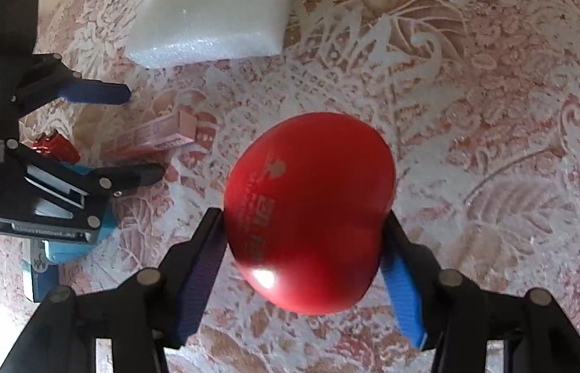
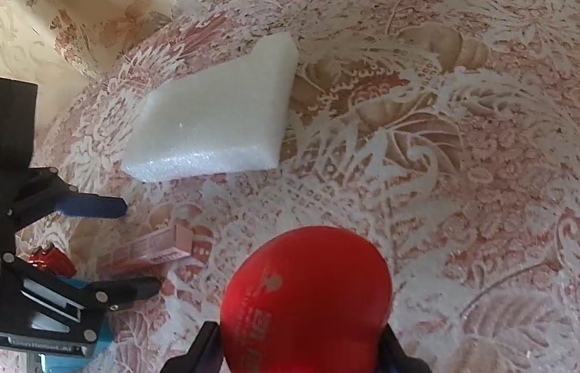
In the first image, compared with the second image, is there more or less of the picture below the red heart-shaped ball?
more
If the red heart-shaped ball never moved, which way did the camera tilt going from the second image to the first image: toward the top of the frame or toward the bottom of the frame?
toward the bottom of the frame
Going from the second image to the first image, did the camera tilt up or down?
down
